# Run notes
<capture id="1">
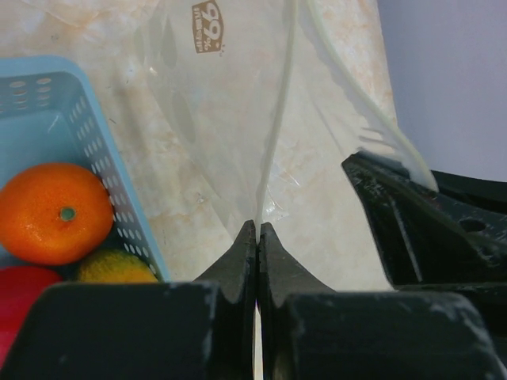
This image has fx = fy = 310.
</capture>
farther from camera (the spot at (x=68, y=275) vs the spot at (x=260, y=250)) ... spot at (x=68, y=275)
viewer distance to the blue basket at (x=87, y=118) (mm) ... 224
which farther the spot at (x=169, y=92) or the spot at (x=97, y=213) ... spot at (x=169, y=92)
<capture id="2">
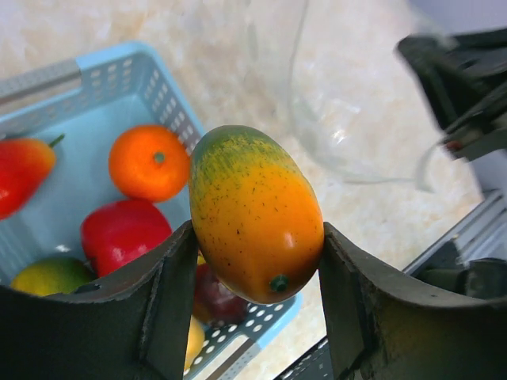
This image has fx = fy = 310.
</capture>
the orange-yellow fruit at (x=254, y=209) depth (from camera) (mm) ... 112
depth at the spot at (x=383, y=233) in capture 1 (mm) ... 176
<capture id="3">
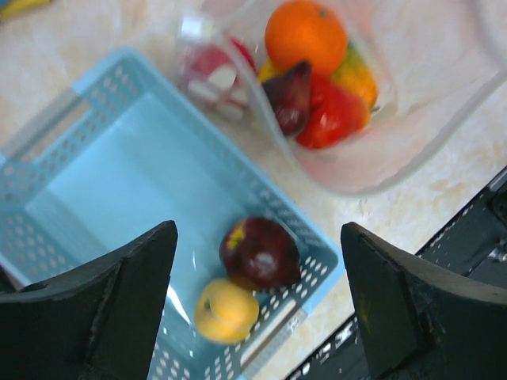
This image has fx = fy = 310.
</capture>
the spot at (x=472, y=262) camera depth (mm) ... 395
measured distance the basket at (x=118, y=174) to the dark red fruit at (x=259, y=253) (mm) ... 187
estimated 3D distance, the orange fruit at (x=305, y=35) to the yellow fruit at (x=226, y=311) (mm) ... 263
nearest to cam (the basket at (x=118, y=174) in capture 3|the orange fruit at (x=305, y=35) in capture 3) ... orange fruit
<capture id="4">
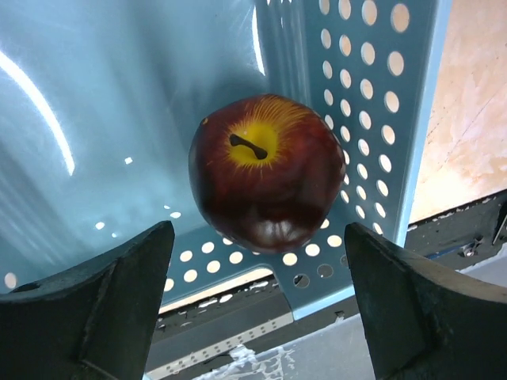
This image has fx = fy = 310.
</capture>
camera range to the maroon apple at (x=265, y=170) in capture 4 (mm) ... 126
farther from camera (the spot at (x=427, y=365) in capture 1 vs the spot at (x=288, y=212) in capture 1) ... spot at (x=288, y=212) in capture 1
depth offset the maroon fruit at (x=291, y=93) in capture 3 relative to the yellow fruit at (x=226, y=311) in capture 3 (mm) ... -62
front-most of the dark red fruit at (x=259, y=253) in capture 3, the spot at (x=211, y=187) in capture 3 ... dark red fruit at (x=259, y=253) in capture 3
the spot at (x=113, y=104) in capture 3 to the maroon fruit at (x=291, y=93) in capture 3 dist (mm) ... 193
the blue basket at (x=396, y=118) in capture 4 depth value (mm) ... 119
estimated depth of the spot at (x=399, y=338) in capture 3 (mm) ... 88
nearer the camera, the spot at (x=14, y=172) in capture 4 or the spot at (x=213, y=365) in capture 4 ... spot at (x=14, y=172) in capture 4
